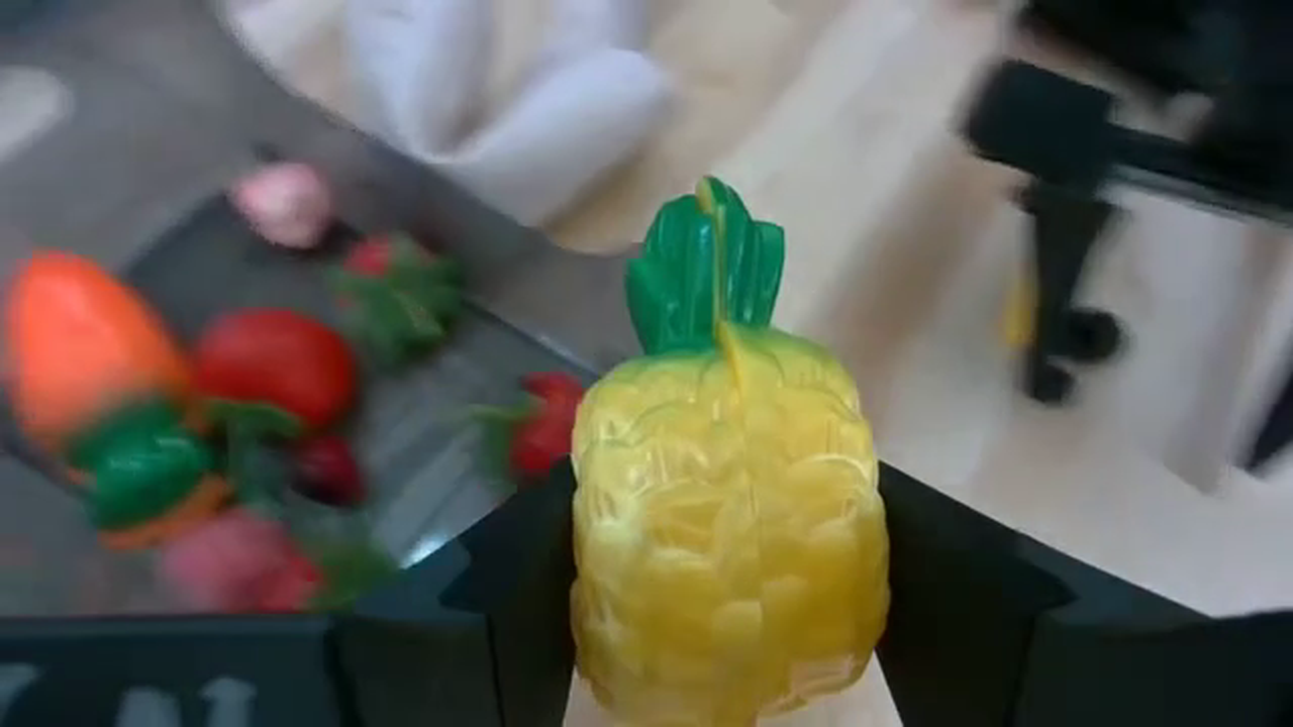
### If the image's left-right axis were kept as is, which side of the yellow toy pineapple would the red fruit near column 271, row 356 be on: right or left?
left

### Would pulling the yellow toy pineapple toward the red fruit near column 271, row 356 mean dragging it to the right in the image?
no

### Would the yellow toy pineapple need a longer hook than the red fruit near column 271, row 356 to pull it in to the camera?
no

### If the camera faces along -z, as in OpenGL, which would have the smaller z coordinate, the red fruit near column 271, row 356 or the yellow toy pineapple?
the red fruit

